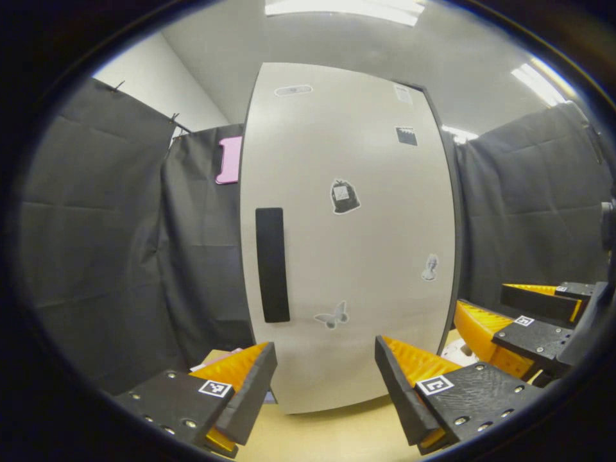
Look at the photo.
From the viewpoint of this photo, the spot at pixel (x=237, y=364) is 4.0 in away.
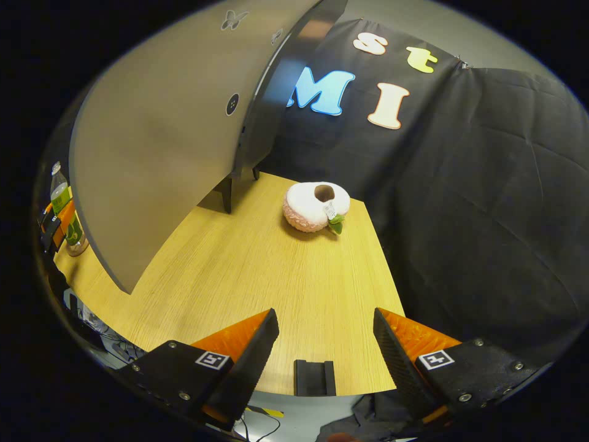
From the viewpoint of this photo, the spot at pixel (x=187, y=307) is 9.1 in away.
